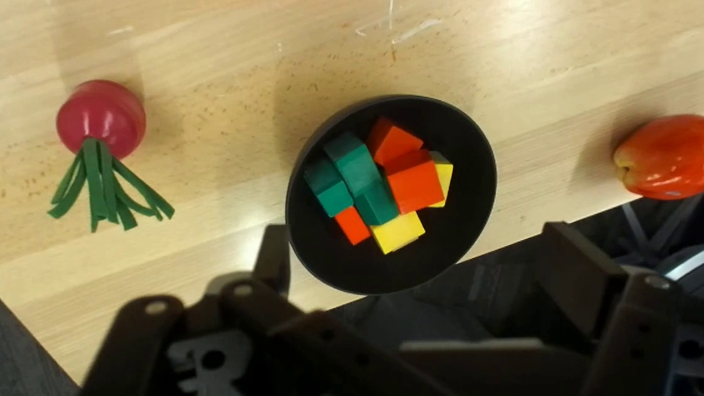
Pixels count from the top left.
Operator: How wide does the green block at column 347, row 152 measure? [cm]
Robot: 2.7
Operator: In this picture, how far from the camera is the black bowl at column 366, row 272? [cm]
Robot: 39.2
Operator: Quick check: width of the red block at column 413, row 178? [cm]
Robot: 3.7
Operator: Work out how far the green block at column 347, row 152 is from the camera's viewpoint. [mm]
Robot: 344
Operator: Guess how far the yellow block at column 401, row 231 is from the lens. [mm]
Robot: 382
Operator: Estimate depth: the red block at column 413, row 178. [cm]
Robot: 35.0
